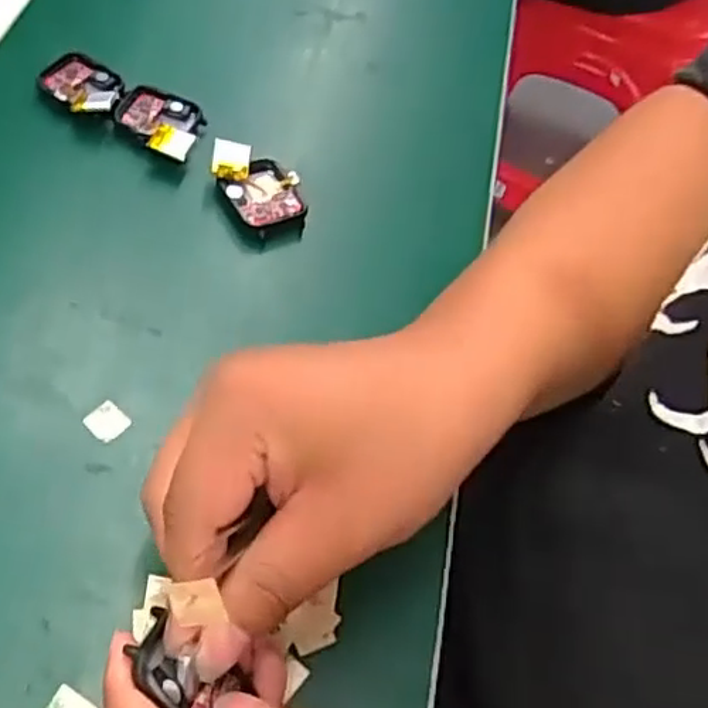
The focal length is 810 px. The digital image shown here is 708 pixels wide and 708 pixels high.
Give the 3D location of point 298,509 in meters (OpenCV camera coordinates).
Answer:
(-0.021, 0.047, 0.263)

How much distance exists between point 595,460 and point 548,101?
4.944 feet

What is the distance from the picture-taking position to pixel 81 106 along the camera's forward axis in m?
0.409

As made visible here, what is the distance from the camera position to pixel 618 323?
0.323 m

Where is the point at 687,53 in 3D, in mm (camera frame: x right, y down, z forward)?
(423, -411, 1195)

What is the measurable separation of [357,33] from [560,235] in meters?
0.261

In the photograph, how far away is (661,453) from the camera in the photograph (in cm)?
31.1

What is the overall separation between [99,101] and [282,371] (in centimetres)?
22.7

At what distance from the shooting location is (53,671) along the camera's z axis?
0.283 metres

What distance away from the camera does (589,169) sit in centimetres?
38.1

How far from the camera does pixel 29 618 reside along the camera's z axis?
0.944 ft

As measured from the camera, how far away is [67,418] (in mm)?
331

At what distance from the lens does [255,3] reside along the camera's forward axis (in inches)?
22.06

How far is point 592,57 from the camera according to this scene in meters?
1.222

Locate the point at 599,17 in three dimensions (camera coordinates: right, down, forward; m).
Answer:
(0.318, -0.470, 1.193)
